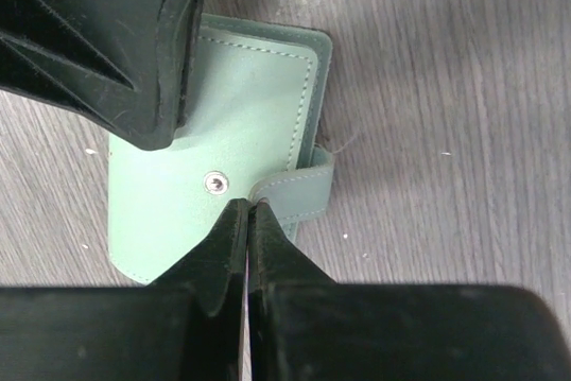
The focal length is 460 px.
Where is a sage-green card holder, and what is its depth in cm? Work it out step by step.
Position in the image: (243, 154)
Endpoints: (109, 149), (323, 149)
Apparent size = 323 − 109 = 214 px
Real size ≈ 7.9 cm
Distance = focal length × real size ÷ apparent size = 460 × 7.9 ÷ 214 = 17.0 cm
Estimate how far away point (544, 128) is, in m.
0.157
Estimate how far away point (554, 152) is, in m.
0.160
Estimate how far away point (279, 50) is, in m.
0.143
